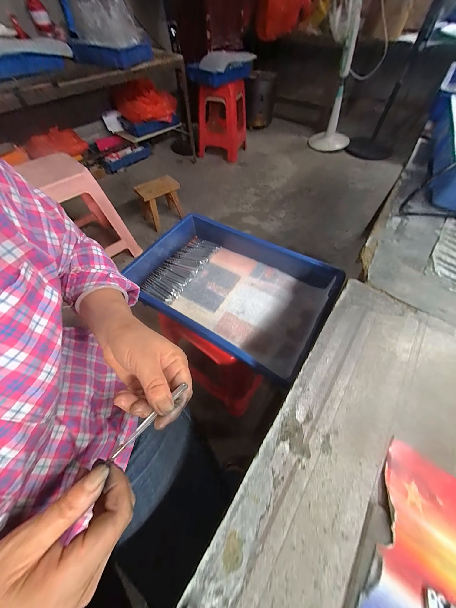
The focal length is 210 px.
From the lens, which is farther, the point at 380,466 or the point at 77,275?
the point at 77,275

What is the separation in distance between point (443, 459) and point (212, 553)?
0.779 ft

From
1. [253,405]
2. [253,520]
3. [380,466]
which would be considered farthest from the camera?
[253,405]

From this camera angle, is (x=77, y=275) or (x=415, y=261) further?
(x=415, y=261)

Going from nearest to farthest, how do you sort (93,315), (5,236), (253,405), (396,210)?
(5,236) → (93,315) → (396,210) → (253,405)

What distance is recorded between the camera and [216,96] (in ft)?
4.726

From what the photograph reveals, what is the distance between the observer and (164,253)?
0.560 meters

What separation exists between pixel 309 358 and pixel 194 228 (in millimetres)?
483

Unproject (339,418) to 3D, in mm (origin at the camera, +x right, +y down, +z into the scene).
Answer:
(122, 125, 228)

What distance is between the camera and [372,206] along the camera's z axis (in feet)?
3.926

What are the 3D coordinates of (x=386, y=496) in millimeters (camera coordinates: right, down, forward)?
(145, 176, 191)

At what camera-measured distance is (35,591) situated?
0.126 m

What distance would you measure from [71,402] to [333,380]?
0.323m

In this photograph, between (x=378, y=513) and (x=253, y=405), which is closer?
(x=378, y=513)

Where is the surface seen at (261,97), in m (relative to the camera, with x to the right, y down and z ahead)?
(0.280, -1.748, 1.767)

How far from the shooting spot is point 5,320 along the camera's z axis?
154mm

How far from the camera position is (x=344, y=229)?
1.343m

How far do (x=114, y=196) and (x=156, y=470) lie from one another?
1.909 metres

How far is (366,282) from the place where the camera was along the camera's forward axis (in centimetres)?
32.5

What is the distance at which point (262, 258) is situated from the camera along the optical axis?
1.787 ft

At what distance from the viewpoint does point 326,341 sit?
0.274 meters

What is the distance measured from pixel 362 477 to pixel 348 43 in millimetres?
2147

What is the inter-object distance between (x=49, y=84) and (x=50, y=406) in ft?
4.847
